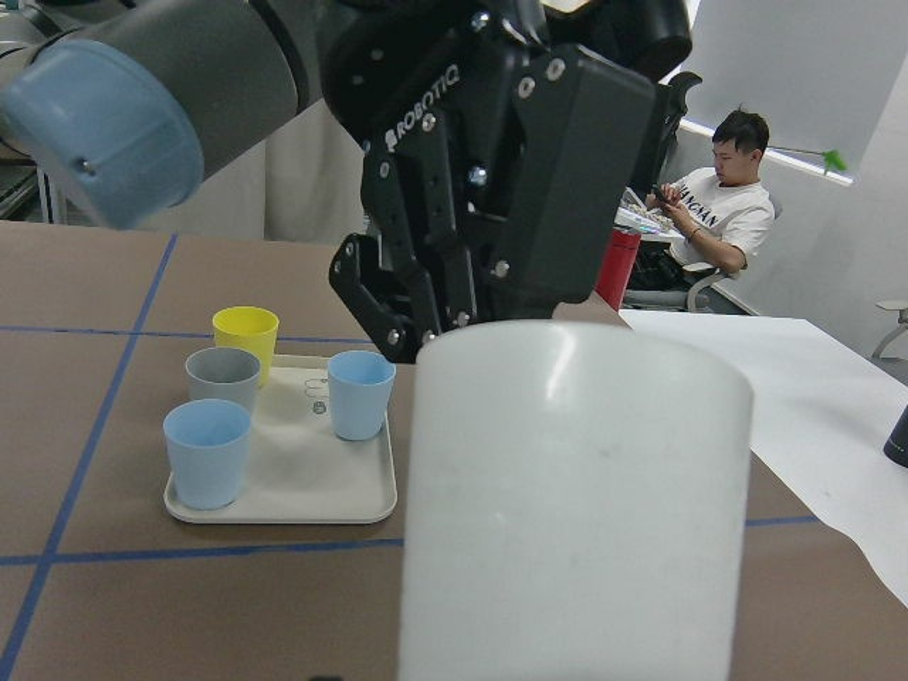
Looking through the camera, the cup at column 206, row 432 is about six hundred forty-one millimetres away.
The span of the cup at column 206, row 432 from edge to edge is sixty-eight millimetres.
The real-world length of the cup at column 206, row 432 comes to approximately one hundred three millimetres.
